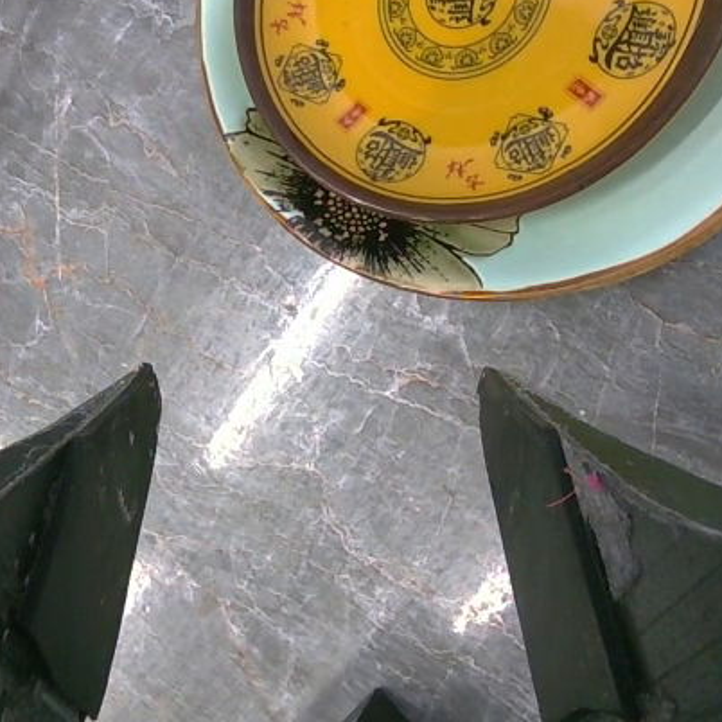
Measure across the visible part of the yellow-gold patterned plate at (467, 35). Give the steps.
True size ≈ 14.3 cm
Edges: (237, 40), (721, 40)
Size in the image = 721 - 237 = 484 px
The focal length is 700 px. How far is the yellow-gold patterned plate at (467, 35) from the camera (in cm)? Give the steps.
Depth = focal length · true size / size in the image = 700 · 14.3 / 484 = 20.7 cm
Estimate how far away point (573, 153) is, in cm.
20.1
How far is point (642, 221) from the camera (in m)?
0.192
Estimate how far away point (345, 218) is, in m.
0.230
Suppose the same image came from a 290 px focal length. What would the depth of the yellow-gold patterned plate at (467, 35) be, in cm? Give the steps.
Depth = focal length · true size / size in the image = 290 · 14.3 / 484 = 8.6 cm
